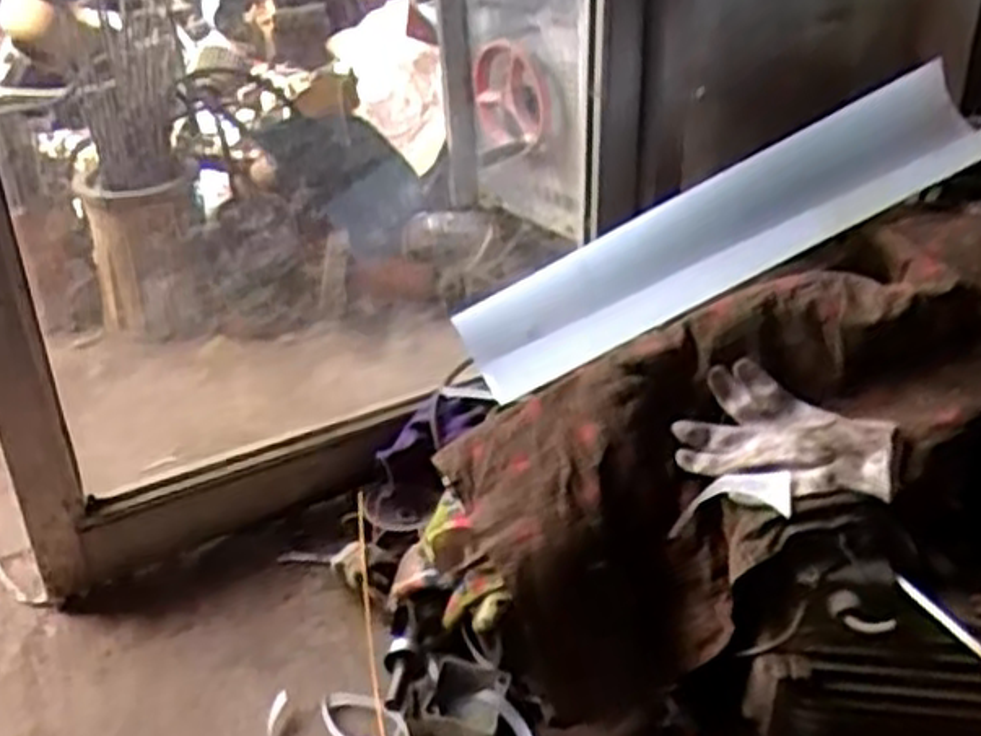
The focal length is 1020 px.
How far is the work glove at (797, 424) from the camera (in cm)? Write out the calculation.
Edge pixels: (671, 426), (895, 457)
True size ≈ 21.2 cm
Size in pixels = √((895 − 671)² + (457 − 426)²) = 226 px
Depth = focal length × true size / size in pixels = 1020 × 21.2 / 226 = 95.7 cm
